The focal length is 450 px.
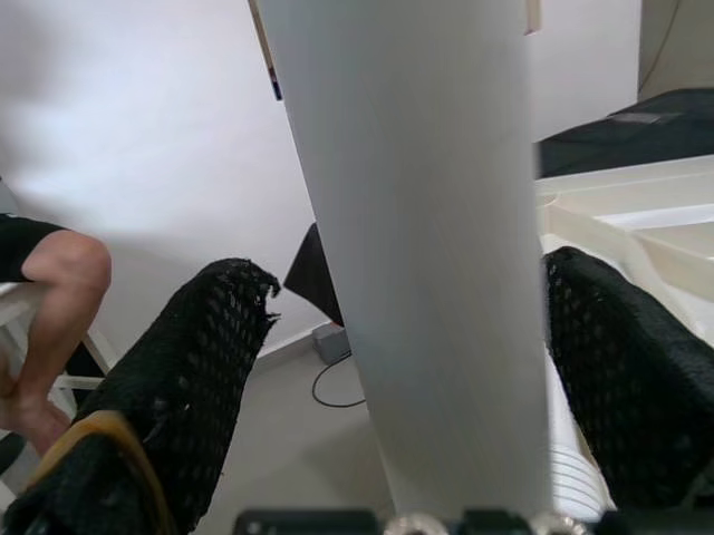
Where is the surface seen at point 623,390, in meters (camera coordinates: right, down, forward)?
(0.040, 0.019, 0.067)

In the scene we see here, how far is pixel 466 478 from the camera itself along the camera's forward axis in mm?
85

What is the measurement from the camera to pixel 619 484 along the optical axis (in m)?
0.068

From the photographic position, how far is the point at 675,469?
2.32 inches

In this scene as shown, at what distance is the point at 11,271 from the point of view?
94.2 cm

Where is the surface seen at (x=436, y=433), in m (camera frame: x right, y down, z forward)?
(0.015, 0.031, 0.083)

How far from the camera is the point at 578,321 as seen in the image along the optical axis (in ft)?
0.256

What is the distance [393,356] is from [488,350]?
0.017 m

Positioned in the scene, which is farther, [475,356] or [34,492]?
[475,356]

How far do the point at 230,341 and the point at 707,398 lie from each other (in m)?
0.070

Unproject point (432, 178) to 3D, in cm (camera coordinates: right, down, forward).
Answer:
(1.1, -1.2, 6.6)

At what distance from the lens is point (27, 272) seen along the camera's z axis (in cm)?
93.9

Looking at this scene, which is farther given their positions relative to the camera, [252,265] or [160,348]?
[252,265]

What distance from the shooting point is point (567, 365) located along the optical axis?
0.080m

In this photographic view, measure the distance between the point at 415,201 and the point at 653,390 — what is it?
1.66 inches

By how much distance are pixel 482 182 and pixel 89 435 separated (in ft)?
0.208

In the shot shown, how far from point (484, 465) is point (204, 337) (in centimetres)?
5.6

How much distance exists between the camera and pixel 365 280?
3.14 inches

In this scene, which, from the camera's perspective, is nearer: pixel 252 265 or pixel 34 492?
pixel 34 492

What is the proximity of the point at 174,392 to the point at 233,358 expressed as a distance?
0.76 inches

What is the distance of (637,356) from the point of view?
0.213ft
